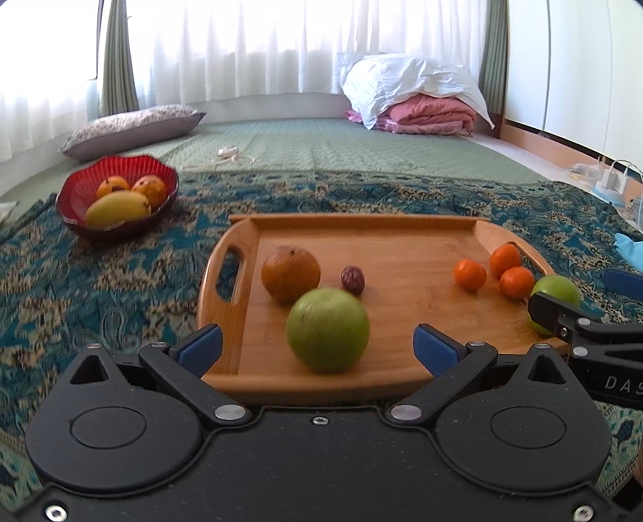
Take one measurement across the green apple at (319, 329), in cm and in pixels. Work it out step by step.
True size: about 5.5 cm
Endpoints: (285, 326), (369, 334)
Apparent size = sqrt((369 - 285)^2 + (334 - 326)^2) = 84 px
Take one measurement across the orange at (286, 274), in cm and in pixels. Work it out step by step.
True size: about 5.0 cm
Endpoints: (265, 289), (313, 256)
Apparent size = sqrt((313 - 265)^2 + (289 - 256)^2) = 58 px
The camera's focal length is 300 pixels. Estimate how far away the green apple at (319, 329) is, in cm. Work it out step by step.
Depth = focal length * true size / apparent size = 300 * 5.5 / 84 = 19.6 cm
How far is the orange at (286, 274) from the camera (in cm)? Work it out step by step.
Depth = focal length * true size / apparent size = 300 * 5.0 / 58 = 25.9 cm
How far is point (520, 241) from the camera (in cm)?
31.7
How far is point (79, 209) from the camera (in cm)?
35.3
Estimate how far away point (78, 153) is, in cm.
89.1
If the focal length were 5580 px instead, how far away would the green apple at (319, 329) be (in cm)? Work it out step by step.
Depth = focal length * true size / apparent size = 5580 * 5.5 / 84 = 365.4 cm
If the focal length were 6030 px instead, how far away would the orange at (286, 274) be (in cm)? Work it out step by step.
Depth = focal length * true size / apparent size = 6030 * 5.0 / 58 = 519.8 cm
